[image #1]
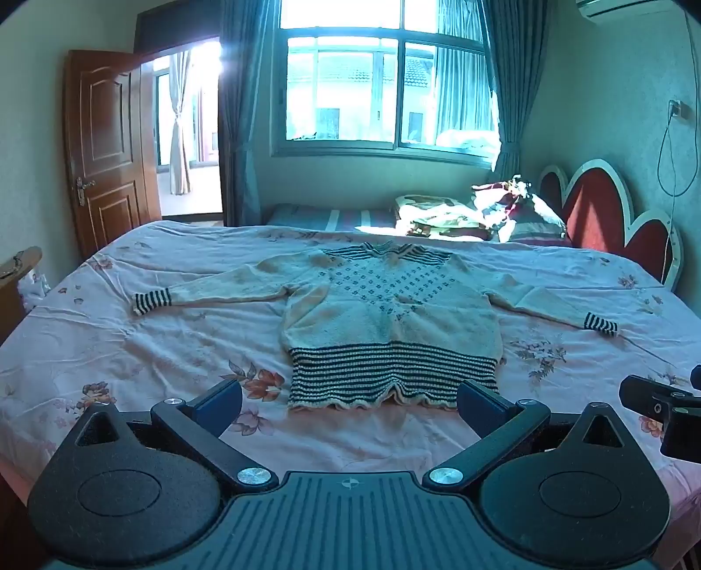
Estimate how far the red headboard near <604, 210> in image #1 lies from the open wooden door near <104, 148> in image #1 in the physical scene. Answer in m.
3.29
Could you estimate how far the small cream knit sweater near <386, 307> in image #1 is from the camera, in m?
0.60
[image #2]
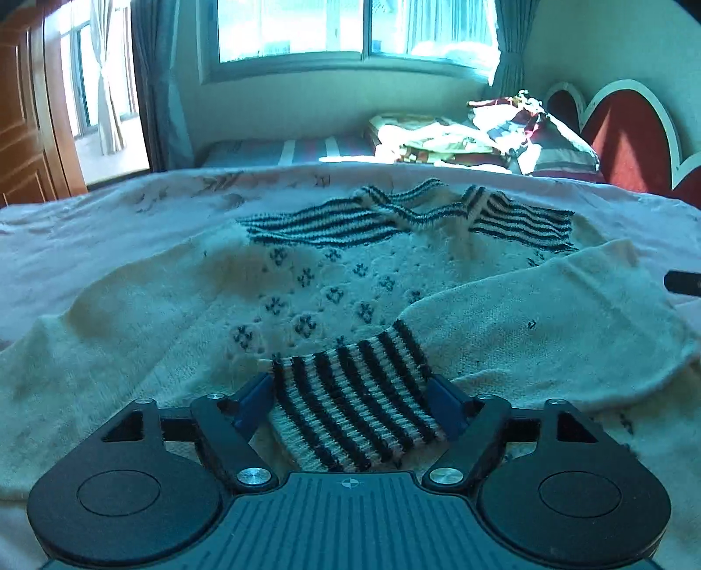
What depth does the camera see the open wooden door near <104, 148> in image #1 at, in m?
1.67
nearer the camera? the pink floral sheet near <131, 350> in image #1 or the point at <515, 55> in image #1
pink floral sheet near <131, 350> in image #1
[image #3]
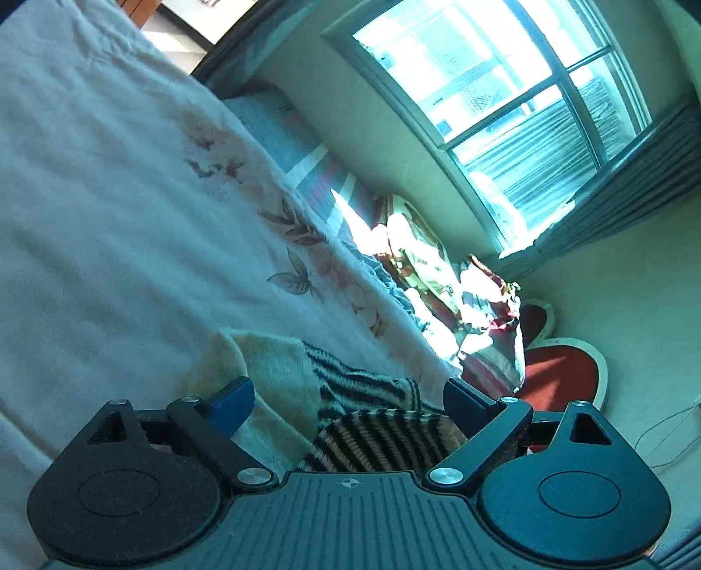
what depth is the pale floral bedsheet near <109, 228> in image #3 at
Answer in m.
0.13
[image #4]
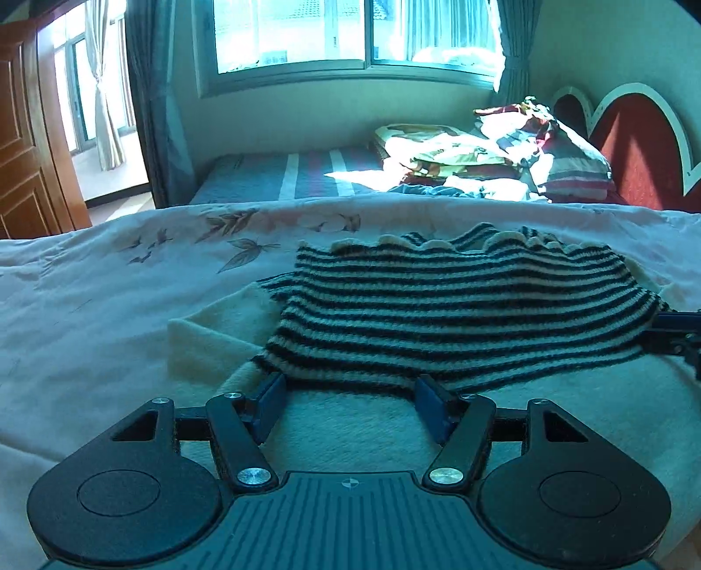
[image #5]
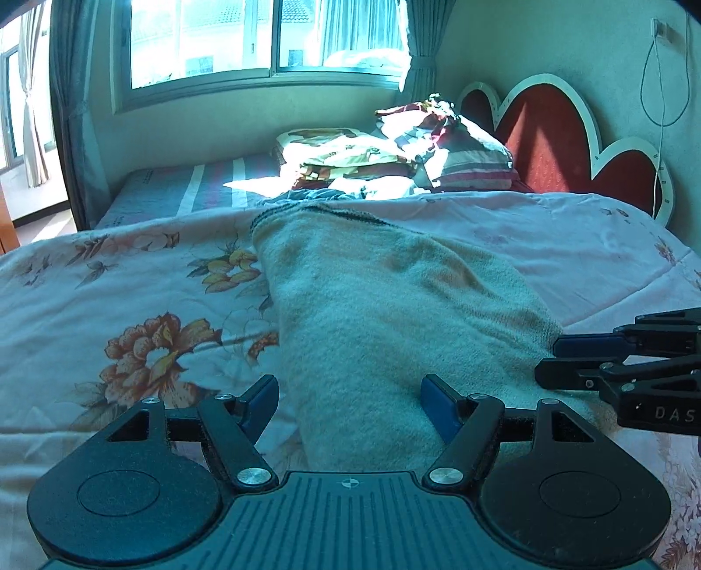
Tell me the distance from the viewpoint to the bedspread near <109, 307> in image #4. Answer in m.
0.22
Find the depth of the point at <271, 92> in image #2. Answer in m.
1.46
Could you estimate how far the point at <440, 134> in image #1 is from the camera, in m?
2.19
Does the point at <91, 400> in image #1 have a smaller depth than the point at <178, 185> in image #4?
Yes
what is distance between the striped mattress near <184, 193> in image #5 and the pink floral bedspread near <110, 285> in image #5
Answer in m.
1.11
